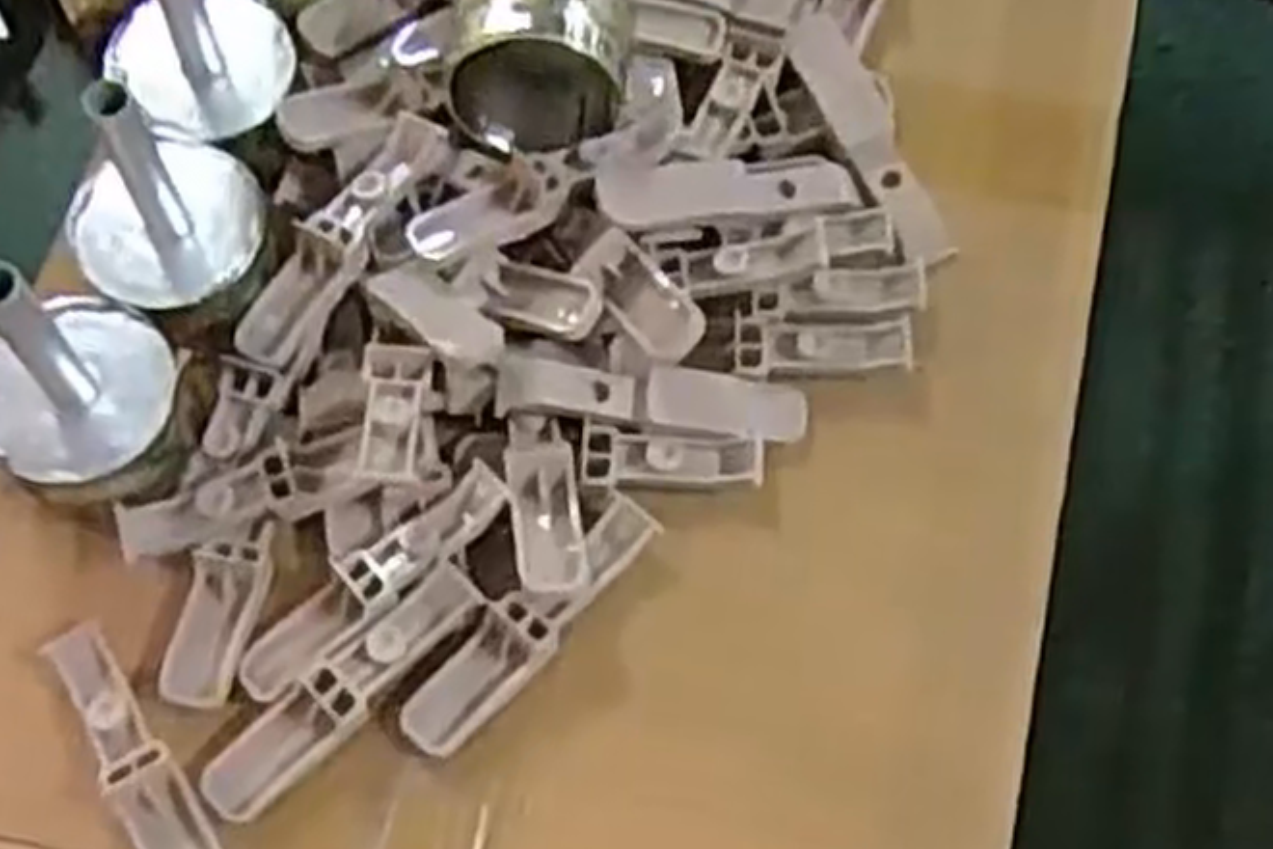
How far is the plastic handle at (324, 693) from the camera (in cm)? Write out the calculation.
Edge pixels: (212, 812), (468, 573)
Actual span ≈ 10.6 cm
Span in pixels = √((468 - 212)² + (812 - 573)²) = 350 px
Focal length ≈ 1500 px
Distance = focal length · actual span / span in pixels = 1500 · 10.6 / 350 = 45.4 cm
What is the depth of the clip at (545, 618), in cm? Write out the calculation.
Edge pixels: (637, 502), (414, 751)
Actual span ≈ 10.3 cm
Span in pixels = √((637 - 414)² + (751 - 502)²) = 334 px
Distance = focal length · actual span / span in pixels = 1500 · 10.3 / 334 = 46.3 cm
